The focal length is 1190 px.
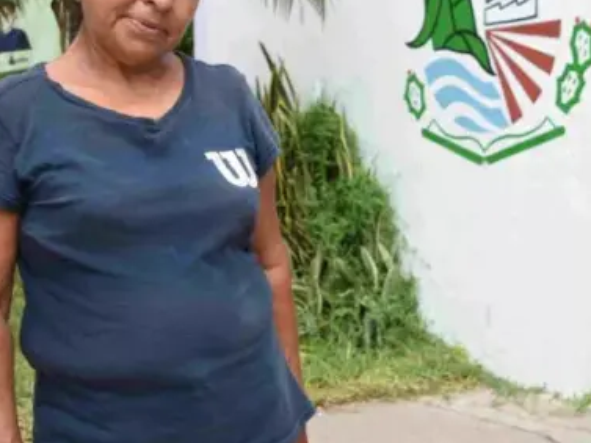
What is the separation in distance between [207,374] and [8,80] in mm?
582

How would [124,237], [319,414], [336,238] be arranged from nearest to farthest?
[124,237] → [319,414] → [336,238]

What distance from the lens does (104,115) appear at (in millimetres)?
1973

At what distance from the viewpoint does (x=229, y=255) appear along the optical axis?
2.07 metres

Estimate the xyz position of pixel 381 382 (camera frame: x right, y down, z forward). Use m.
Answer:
(0.43, 0.80, 5.91)

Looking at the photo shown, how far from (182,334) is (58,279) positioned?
217 mm

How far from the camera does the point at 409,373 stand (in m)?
6.07

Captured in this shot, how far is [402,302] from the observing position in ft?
21.6

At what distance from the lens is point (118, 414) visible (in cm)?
197

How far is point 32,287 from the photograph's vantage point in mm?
2009

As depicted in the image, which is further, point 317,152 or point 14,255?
point 317,152

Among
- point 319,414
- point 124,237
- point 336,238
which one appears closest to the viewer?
point 124,237

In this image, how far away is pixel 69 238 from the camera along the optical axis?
193 cm

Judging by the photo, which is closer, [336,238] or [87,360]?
[87,360]

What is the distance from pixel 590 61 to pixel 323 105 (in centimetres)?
232

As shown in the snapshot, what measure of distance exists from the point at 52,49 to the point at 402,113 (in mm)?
5027

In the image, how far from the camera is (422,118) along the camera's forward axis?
21.2ft

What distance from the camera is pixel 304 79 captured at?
758 cm

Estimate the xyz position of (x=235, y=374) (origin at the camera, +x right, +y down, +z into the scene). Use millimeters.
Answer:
(-99, 259, 2040)

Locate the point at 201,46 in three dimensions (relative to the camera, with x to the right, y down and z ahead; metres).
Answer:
(-0.73, -1.37, 9.38)

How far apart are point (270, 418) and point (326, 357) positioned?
427cm

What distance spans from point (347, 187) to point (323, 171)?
248 mm

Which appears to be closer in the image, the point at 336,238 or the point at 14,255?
the point at 14,255
